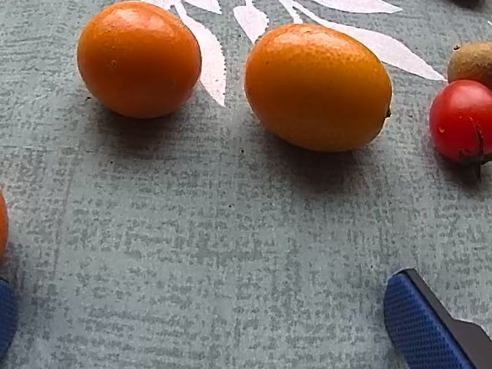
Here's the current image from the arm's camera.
the large orange at 136,52 measured width: 3.8 cm
